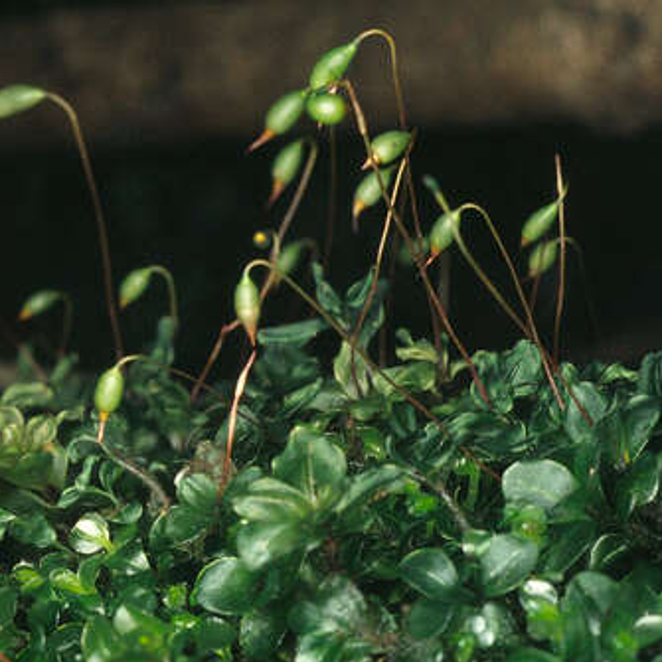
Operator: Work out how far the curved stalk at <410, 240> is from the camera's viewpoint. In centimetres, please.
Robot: Looks like 9 cm.
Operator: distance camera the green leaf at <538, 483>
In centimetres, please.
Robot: Depth: 7 cm.
